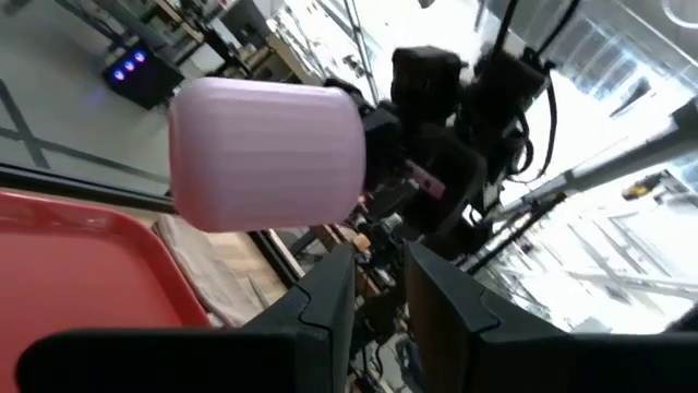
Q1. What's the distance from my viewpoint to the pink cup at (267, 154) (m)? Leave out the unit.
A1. 0.181

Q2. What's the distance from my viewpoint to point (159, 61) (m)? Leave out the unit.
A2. 3.226

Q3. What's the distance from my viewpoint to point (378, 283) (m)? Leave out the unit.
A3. 1.904

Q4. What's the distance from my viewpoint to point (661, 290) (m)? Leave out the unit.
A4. 3.249

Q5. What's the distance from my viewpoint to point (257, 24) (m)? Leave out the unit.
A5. 4.076

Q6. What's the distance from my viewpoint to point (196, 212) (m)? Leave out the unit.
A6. 0.187

